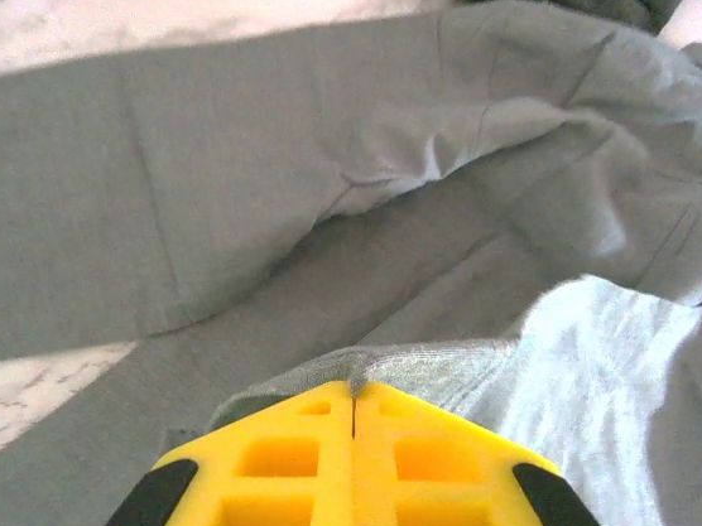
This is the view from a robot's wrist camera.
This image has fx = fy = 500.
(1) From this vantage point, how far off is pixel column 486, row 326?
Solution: 28.0 centimetres.
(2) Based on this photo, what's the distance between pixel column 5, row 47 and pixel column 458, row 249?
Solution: 28.6 centimetres.
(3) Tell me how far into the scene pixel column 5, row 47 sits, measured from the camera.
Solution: 27.7 centimetres.
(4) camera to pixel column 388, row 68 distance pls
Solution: 32.8 centimetres.
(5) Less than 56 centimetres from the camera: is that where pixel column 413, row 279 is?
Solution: Yep.
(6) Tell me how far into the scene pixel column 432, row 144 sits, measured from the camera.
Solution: 26.9 centimetres.
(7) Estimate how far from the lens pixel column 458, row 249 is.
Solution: 29.5 centimetres.
